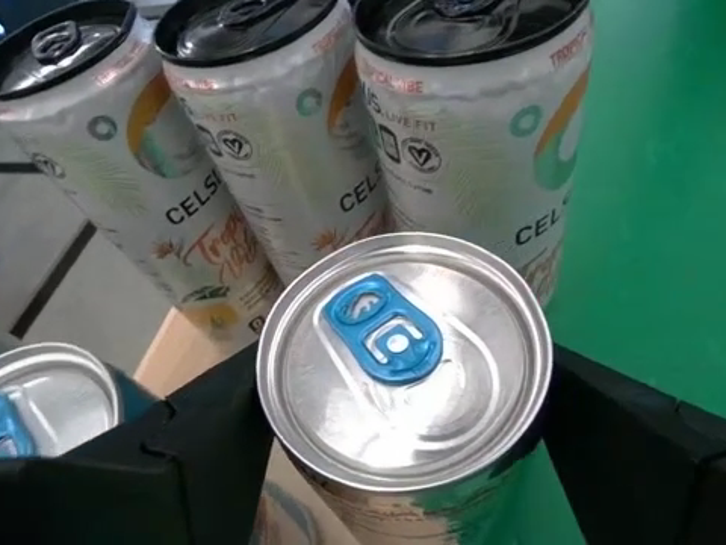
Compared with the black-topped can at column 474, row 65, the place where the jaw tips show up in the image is lower.
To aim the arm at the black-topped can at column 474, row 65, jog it 0.5 in right and 2.4 in up.
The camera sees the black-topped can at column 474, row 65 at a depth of 4.0 in.
